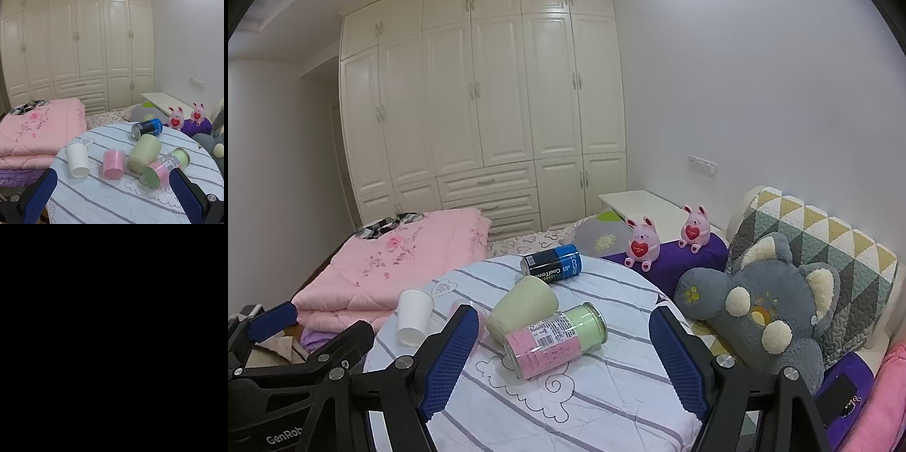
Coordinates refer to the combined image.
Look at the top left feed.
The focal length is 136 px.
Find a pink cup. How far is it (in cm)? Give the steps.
Location: (113, 166)
Edges: (103, 163), (125, 164)
Apparent size = sqrt((125 - 103)^2 + (164 - 163)^2) = 22 px
Physical size ≈ 5.9 cm
Depth = focal length * physical size / apparent size = 136 * 5.9 / 22 = 36.5 cm
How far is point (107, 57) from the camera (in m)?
1.775
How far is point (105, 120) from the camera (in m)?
1.574
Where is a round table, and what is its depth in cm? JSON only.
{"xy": [119, 223], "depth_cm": 24.4}
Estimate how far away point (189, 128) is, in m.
0.827
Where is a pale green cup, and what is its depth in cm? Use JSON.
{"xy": [143, 154], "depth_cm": 35.9}
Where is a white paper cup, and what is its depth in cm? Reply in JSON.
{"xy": [77, 160], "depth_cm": 35.4}
